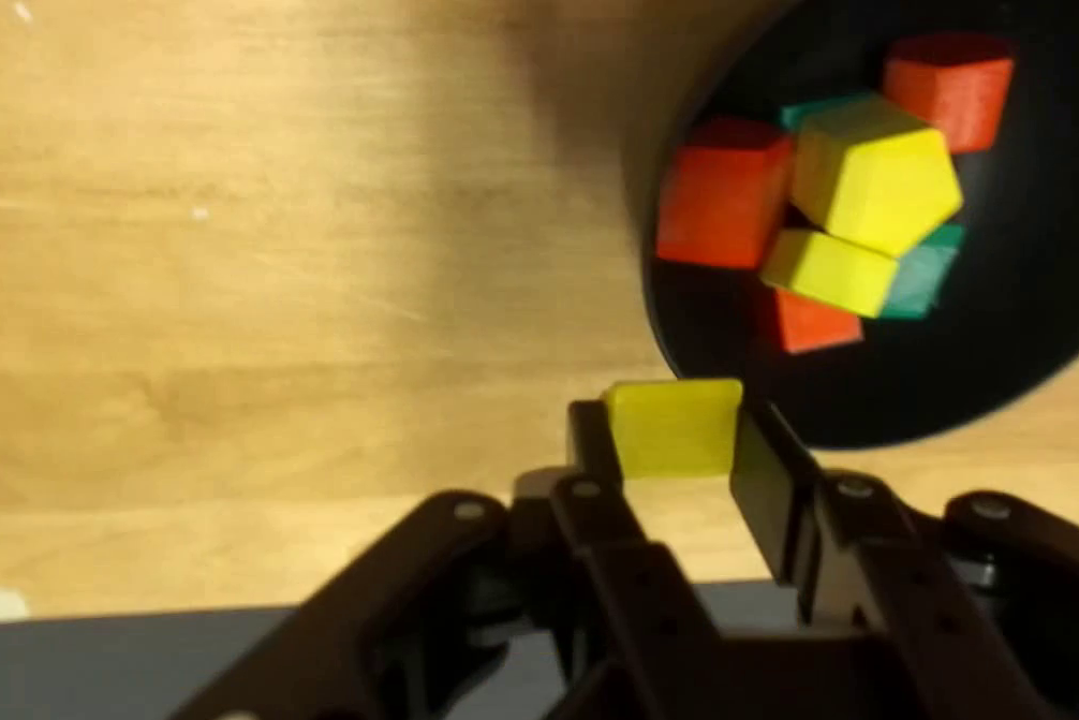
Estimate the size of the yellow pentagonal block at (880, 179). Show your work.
Real span ≈ 5.0 cm
Edge pixels: (799, 134), (948, 217)
Span in the image = sqrt((948 - 799)^2 + (217 - 134)^2) = 171 px
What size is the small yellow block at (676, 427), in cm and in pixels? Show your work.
Real span ≈ 2.7 cm
Edge pixels: (611, 430), (736, 426)
Span in the image = sqrt((736 - 611)^2 + (430 - 426)^2) = 125 px
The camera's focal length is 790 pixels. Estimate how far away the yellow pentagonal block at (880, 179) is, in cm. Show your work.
Depth = focal length * real span / span in the image = 790 * 5.0 / 171 = 23.1 cm
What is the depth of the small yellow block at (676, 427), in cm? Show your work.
Depth = focal length * real span / span in the image = 790 * 2.7 / 125 = 17.1 cm
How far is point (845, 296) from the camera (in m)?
0.236
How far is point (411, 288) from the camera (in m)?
0.307
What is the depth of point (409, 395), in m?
0.335
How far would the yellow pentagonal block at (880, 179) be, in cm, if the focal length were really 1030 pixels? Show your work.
Depth = focal length * real span / span in the image = 1030 * 5.0 / 171 = 30.1 cm
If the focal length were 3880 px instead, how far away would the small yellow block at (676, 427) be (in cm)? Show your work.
Depth = focal length * real span / span in the image = 3880 * 2.7 / 125 = 83.8 cm
